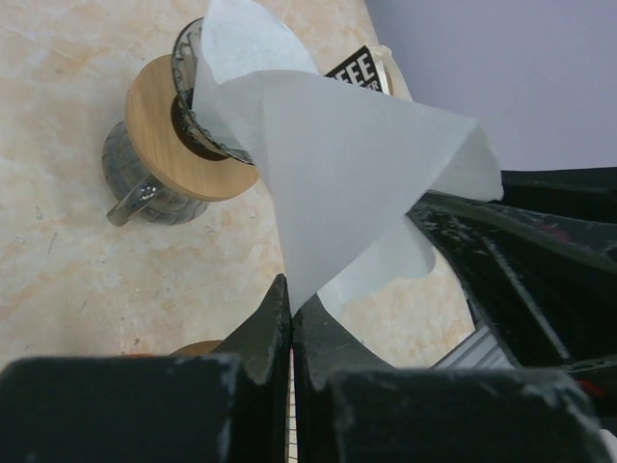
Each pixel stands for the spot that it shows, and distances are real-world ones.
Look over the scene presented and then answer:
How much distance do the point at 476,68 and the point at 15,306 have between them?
2.436ft

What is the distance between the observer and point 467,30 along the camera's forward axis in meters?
0.72

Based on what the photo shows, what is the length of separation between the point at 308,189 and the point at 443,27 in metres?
0.76

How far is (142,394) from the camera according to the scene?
32 millimetres

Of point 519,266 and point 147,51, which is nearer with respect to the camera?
point 519,266

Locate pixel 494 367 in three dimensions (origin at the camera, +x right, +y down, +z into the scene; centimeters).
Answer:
(32.1, 23.5, 73.0)

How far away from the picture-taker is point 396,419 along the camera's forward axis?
31 mm

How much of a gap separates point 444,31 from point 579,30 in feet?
0.69

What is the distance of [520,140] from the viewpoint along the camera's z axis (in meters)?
0.70

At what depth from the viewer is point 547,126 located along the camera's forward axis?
0.67 meters

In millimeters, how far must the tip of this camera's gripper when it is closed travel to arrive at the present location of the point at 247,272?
303

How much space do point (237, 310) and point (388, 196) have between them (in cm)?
33.6

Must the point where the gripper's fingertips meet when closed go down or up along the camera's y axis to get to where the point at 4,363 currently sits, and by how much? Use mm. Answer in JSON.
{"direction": "down", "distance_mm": 75}

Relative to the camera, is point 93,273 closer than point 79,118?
Yes

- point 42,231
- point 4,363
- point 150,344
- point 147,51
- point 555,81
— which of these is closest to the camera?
point 4,363

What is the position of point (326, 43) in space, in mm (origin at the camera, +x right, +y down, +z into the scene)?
(27, -291, 646)

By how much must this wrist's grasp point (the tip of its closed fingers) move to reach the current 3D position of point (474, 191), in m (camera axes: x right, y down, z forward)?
(0.065, -0.034, 0.001)

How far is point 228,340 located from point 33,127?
0.34 meters

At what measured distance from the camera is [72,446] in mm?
29

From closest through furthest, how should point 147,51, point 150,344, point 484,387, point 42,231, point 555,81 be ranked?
point 484,387 → point 42,231 → point 150,344 → point 147,51 → point 555,81

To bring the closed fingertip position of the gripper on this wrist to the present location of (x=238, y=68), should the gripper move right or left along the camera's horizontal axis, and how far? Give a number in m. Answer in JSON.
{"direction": "left", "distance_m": 0.037}

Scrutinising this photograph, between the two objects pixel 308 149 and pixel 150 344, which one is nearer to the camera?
pixel 308 149

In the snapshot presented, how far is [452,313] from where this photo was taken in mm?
694

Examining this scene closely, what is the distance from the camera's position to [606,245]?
0.378 feet

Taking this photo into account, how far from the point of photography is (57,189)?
337 mm

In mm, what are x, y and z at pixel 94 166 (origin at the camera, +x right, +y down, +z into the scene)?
(-191, -58, 363)

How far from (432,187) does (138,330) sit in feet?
0.97
